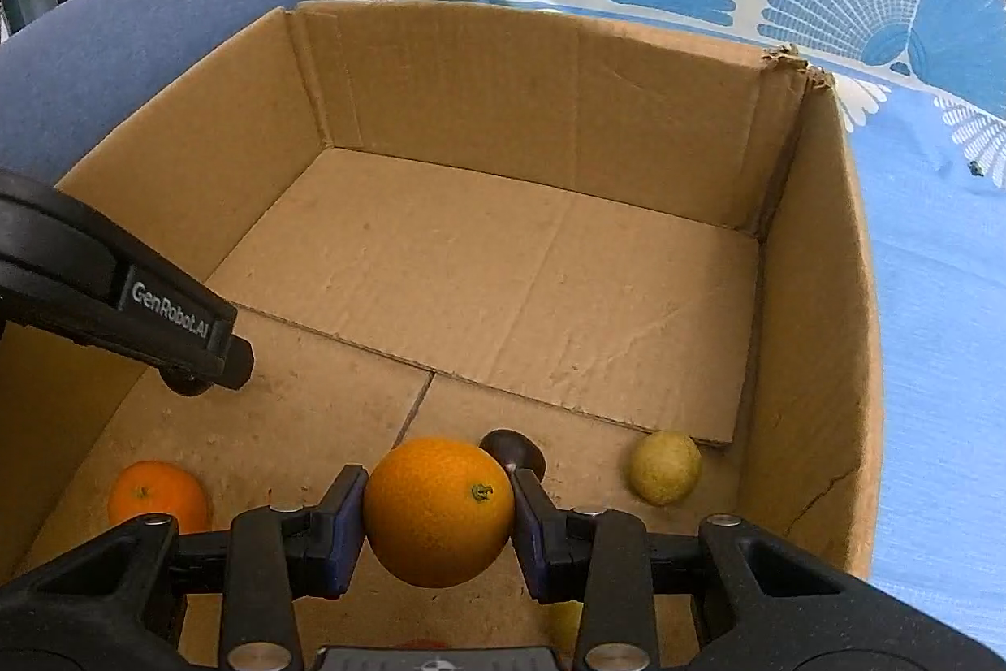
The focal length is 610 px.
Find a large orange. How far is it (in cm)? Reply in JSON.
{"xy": [438, 512], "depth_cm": 11.5}
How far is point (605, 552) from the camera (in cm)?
8.3
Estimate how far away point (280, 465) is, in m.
0.234
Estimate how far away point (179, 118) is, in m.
0.254
